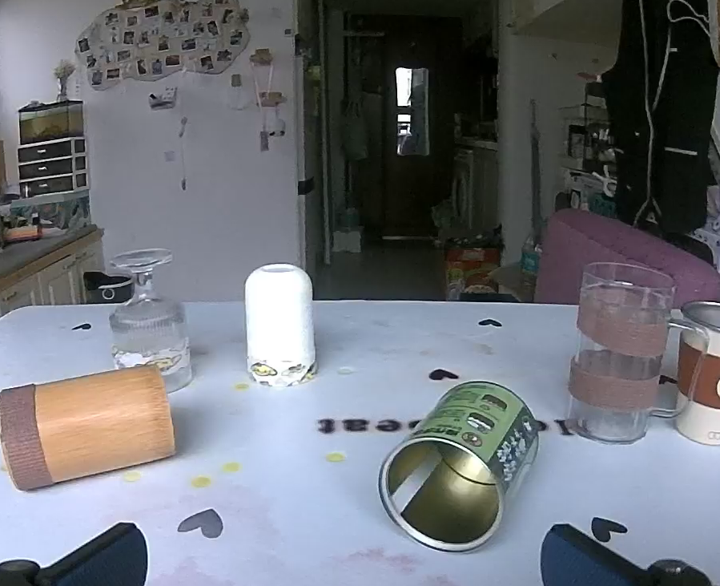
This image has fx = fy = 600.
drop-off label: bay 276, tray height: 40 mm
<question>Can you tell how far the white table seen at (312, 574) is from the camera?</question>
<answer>29.1cm</answer>
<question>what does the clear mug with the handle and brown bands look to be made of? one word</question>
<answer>Glass</answer>
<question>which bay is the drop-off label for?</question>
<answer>bay 276</answer>
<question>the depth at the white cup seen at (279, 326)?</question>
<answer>50.7cm</answer>
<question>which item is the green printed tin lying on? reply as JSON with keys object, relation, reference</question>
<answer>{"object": "green printed tin", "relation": "on", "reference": "white table"}</answer>
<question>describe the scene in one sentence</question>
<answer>A white table in a cluttered home holds several cups, an upside-down stemmed glass and a green printed tin on its side, with two dark gripper tips at the bottom edge.</answer>
